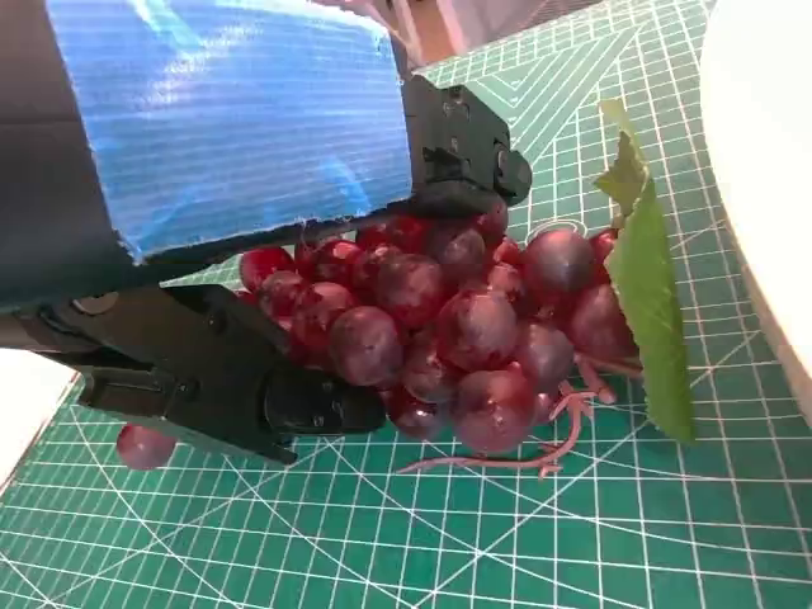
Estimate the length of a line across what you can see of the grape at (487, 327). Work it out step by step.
Actual size ≈ 1.7 cm
Edges: (437, 334), (518, 324)
Size in the image = sqrt((518 - 437)^2 + (334 - 324)^2) = 82 px
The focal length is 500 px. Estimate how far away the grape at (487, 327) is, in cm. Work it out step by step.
Distance = focal length * actual size / size in the image = 500 * 1.7 / 82 = 10.4 cm
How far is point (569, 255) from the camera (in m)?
0.12
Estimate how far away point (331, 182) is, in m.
0.07
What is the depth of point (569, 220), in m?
0.18
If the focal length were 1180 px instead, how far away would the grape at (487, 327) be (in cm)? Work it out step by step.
Distance = focal length * actual size / size in the image = 1180 * 1.7 / 82 = 24.5 cm
